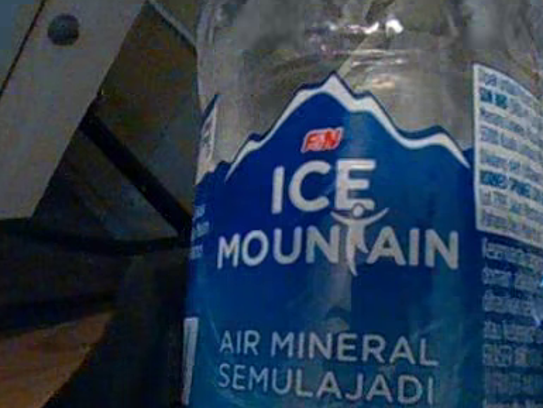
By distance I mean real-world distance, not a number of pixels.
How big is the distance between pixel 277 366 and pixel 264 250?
0.014m

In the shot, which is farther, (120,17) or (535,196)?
(120,17)

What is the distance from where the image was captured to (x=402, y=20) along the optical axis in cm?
7.6

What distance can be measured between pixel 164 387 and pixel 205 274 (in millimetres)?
15

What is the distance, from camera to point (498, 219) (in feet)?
0.226

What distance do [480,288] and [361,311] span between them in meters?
0.015

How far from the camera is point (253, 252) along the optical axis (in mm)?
69

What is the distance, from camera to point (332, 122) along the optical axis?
0.229ft

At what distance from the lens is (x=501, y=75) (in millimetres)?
76

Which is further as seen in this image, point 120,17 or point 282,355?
point 120,17

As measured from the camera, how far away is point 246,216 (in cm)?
7.2

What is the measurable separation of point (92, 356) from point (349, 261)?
0.033 meters

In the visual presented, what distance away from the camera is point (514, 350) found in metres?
0.067

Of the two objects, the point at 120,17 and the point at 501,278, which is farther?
the point at 120,17

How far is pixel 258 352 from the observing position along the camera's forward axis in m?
0.066

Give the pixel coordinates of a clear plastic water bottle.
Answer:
(360,267)

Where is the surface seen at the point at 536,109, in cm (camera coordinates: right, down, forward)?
(3.7, -1.3, 7.9)

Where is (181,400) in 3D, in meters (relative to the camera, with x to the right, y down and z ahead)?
(-0.012, 0.026, 0.076)
